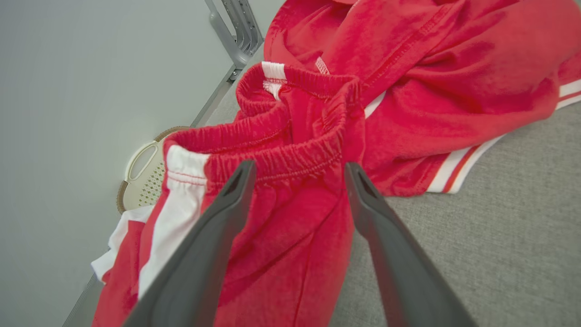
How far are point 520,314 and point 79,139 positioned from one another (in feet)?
2.030

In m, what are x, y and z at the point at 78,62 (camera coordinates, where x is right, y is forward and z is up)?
(-0.385, 0.385, 0.172)

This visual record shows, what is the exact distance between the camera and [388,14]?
0.150 metres

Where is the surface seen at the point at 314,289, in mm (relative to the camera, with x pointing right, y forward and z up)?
(12, 109, -65)

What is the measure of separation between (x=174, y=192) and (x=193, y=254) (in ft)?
0.195

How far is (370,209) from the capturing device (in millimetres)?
76

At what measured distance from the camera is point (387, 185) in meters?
0.137

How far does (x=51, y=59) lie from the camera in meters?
0.350

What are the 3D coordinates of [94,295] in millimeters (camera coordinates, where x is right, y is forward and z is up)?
(-443, 474, -313)

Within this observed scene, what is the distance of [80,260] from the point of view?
45.7cm

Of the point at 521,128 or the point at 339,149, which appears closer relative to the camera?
the point at 339,149

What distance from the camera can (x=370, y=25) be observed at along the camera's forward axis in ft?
0.511

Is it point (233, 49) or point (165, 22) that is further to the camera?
point (233, 49)

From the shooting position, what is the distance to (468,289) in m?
0.112

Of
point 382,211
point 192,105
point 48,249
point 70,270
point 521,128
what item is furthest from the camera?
point 192,105

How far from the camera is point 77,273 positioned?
456 mm

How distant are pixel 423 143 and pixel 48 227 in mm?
619

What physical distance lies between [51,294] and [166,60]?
0.559 m

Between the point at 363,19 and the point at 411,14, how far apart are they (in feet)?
0.102

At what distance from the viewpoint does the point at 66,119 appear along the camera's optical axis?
38.9 centimetres

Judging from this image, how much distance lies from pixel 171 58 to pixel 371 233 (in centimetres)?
62.7

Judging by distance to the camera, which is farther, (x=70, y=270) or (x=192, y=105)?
(x=192, y=105)

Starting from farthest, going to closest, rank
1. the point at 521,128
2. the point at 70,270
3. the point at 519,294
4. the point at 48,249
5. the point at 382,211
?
1. the point at 70,270
2. the point at 48,249
3. the point at 521,128
4. the point at 519,294
5. the point at 382,211
